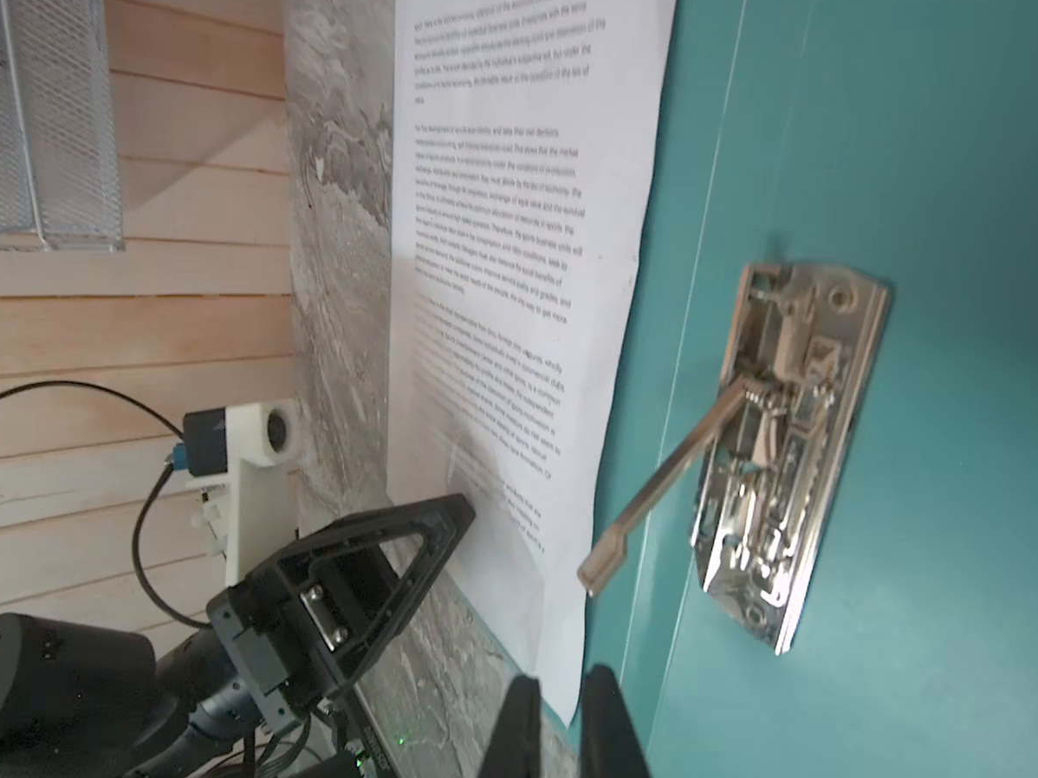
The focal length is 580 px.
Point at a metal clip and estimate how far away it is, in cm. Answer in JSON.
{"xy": [774, 432], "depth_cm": 15.5}
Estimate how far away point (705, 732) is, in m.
0.19
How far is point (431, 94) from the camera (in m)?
0.30
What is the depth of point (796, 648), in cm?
15.8
